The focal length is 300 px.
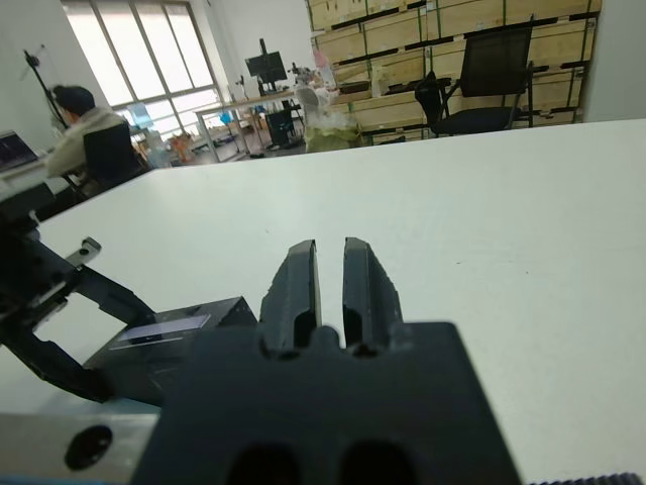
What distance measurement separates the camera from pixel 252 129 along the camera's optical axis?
445.5 centimetres

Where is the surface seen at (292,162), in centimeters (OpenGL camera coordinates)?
(-9.6, 22.4, -69.1)

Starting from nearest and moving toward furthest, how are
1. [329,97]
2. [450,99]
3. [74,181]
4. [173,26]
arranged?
[74,181], [450,99], [329,97], [173,26]

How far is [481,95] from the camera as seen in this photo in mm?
2135

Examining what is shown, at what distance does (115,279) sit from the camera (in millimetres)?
359

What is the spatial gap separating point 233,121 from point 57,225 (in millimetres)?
4241

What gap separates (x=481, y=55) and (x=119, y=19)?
13.331 ft

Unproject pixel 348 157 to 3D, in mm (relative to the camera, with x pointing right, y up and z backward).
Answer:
(31, 213, -623)

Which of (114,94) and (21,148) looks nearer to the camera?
(21,148)

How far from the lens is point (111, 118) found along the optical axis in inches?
78.47

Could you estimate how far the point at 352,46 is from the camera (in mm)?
2786

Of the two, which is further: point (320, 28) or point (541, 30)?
point (320, 28)

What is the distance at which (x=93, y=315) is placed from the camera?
30.2 centimetres

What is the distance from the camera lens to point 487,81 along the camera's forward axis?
2.081m

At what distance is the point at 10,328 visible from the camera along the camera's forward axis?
17.6 centimetres

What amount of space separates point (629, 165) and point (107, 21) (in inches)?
193.26

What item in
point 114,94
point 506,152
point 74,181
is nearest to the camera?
point 506,152

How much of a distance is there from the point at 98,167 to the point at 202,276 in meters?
2.176

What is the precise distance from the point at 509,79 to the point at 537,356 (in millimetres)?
2453

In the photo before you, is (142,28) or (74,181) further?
(142,28)

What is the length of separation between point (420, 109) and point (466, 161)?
7.623 ft

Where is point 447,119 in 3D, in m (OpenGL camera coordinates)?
(0.821, 1.006, -2.157)

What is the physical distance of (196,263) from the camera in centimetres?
35.4
